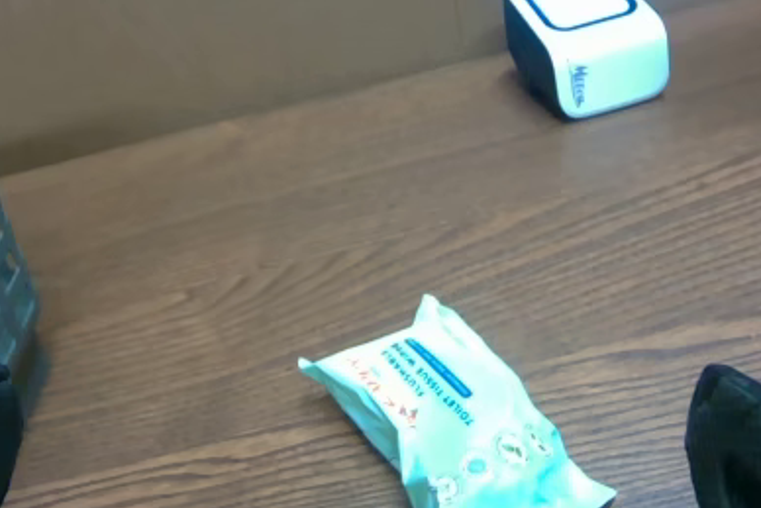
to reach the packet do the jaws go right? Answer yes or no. yes
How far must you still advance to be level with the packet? The gripper's remaining advance to be level with the packet is 0.125 m.
